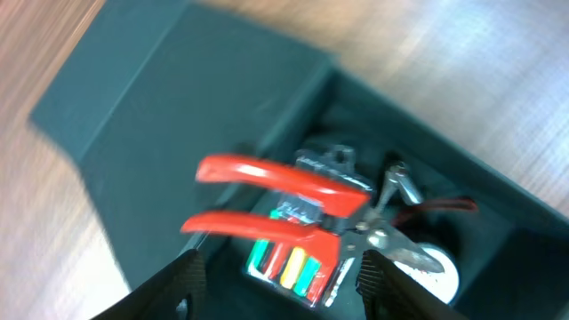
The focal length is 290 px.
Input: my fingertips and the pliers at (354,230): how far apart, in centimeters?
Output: Roughly 9 centimeters.
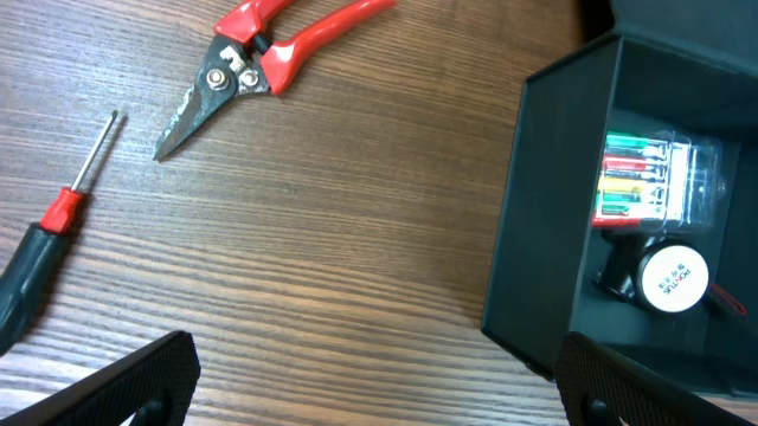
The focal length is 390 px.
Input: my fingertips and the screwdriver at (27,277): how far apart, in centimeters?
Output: Roughly 21 centimeters.
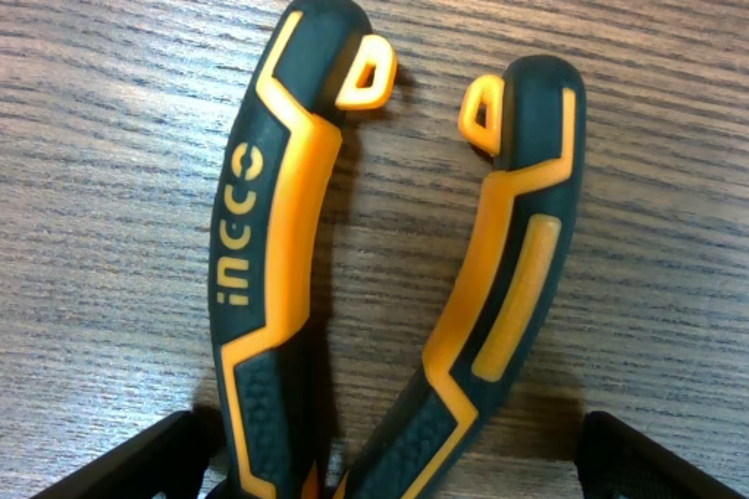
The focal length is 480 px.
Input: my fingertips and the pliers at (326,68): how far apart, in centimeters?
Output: Roughly 7 centimeters.
